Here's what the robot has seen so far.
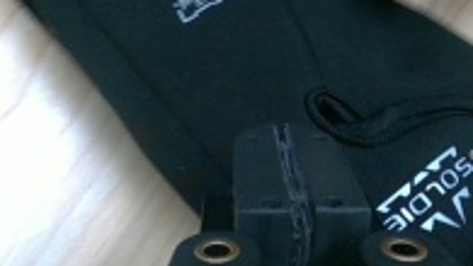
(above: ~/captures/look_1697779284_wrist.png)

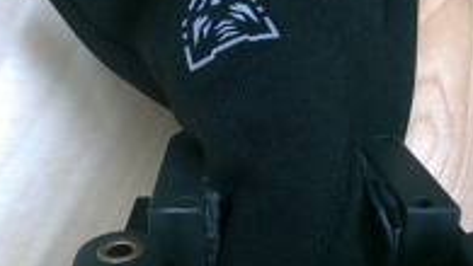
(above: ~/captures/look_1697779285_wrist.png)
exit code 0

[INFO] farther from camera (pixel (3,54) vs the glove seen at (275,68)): Pixel (3,54)
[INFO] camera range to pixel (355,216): 9 centimetres
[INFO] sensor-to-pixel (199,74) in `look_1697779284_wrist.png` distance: 14 centimetres
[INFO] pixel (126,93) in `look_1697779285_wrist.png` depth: 14 centimetres
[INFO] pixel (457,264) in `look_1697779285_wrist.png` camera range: 7 centimetres
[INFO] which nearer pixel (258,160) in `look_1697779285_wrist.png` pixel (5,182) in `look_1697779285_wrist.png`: Pixel (258,160) in `look_1697779285_wrist.png`
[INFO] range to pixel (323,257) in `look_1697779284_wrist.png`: 8 centimetres
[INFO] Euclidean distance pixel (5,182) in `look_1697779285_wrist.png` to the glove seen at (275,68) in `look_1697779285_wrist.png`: 8 centimetres
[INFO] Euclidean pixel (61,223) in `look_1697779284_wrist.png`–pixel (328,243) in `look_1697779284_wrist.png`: 8 centimetres
